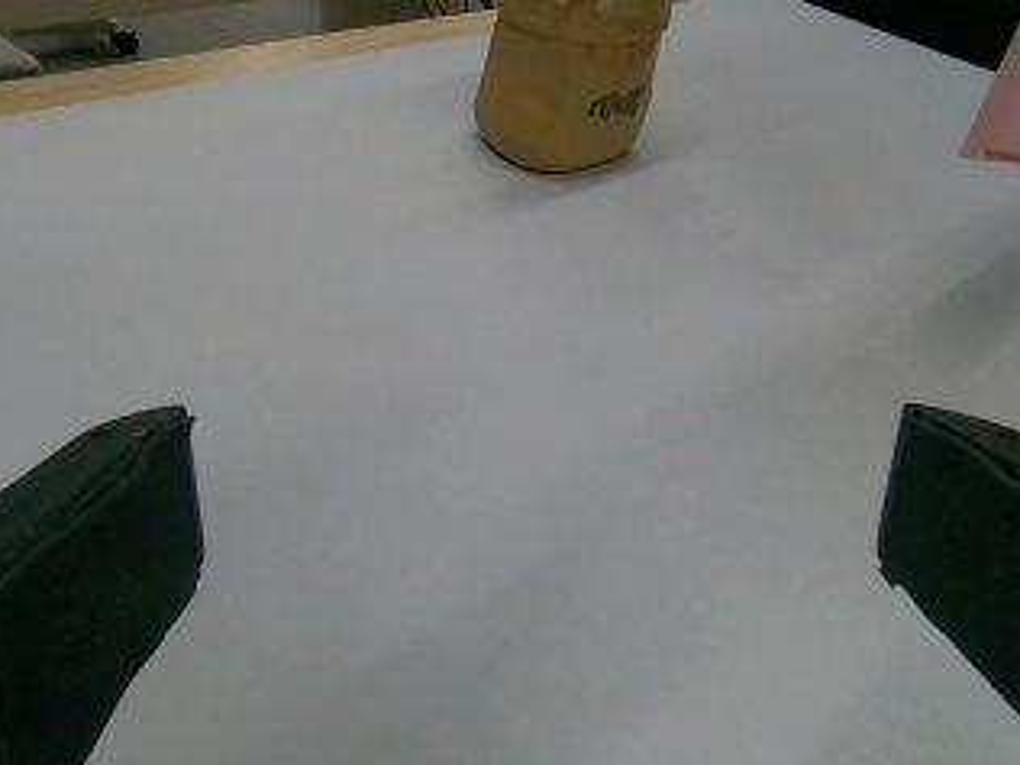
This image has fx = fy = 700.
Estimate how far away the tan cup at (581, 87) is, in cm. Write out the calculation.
Real size ≈ 8.0 cm
Endpoints: (479, 87), (650, 87)
Size in the image = 650 − 479 = 171 px
Distance from the camera = focal length × real size / size in the image = 700 × 8.0 / 171 = 32.7 cm
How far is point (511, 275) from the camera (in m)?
0.273
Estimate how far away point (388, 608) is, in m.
0.170
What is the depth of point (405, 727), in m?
0.151
